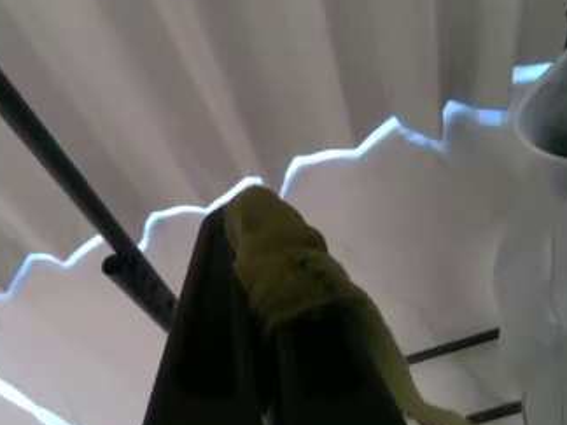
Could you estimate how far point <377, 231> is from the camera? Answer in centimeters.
The camera is 139.1 centimeters from point <377, 231>.

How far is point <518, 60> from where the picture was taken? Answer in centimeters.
Looks like 146.2 centimeters.

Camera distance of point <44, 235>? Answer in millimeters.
Close to 1450 millimeters.

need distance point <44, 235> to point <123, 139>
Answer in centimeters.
Around 38.2 centimeters.

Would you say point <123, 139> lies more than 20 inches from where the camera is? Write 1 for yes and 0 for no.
1

